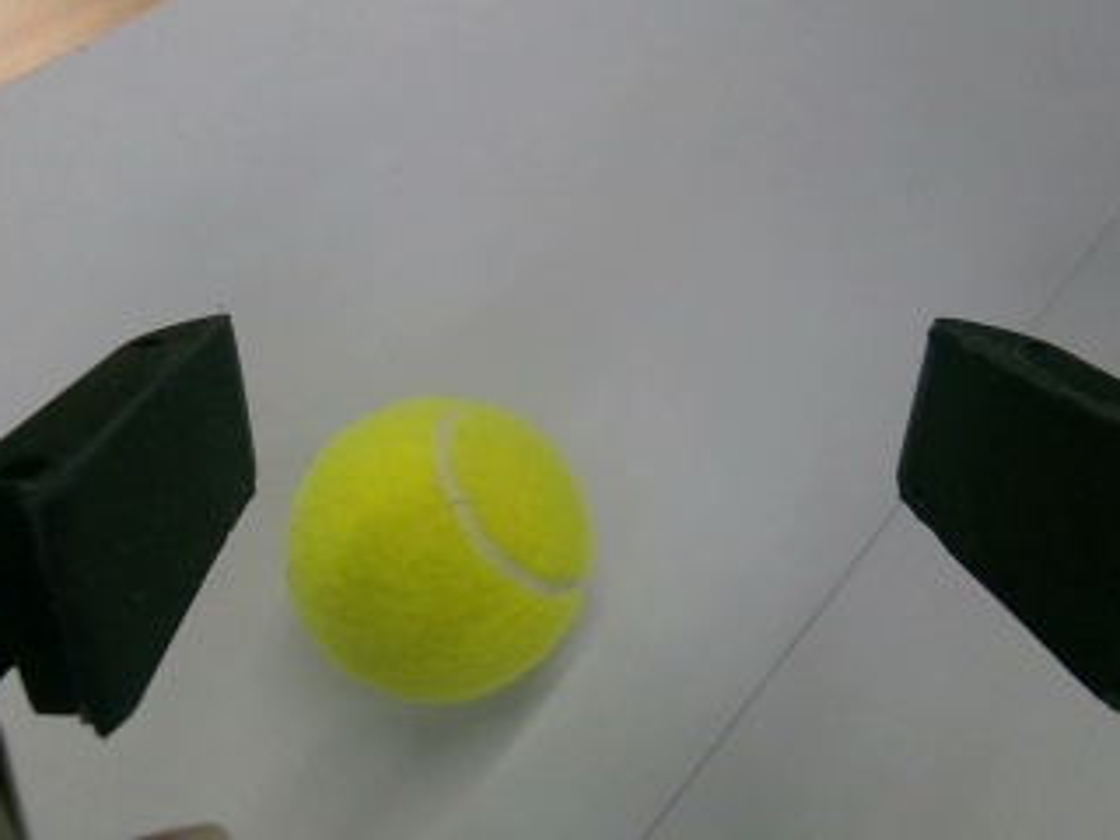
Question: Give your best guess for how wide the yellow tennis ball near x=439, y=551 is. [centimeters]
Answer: 6.1 cm

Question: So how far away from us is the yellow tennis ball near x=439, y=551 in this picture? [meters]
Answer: 0.142 m

